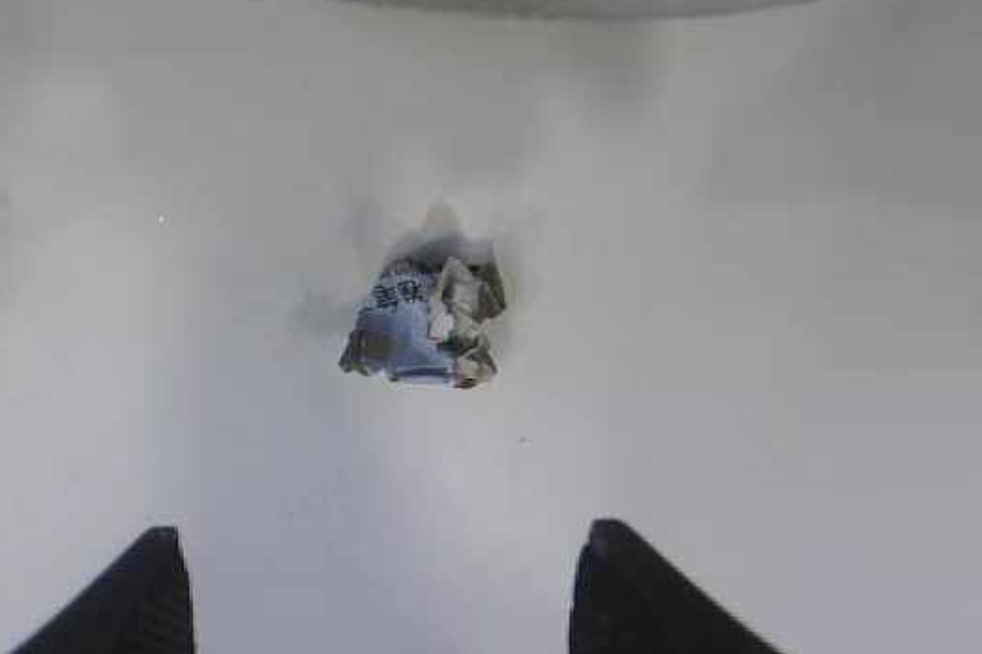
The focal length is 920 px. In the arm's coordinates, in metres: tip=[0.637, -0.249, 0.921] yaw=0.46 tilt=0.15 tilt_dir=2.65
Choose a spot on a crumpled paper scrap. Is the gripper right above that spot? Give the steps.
Crumpled paper scrap: at (424, 317)
Going straight down, the gripper lands at: (406, 321)
Gap right in the image ≈ 0.004 m
Gap up in the image ≈ 0.001 m
Image right, in the arm's axes = (cos(yaw), sin(yaw)) = (cos(0.46), sin(0.46)) = (0.896, 0.444)
Image up, in the arm's axes = (-sin(yaw), cos(yaw)) = (-0.444, 0.896)
Move = gap right × image right + gap up × image up = 0.004 × (0.896, 0.444) + 0.001 × (-0.444, 0.896) = (0.003, 0.003) m
Goal = tip + move = (0.637, -0.249) + (0.003, 0.003) = (0.640, -0.246) m
Length of the move = √(0.003² + 0.003²) = 0.004 m
Lined up (within 0.02 m)? 0.004 < 0.02, so yes
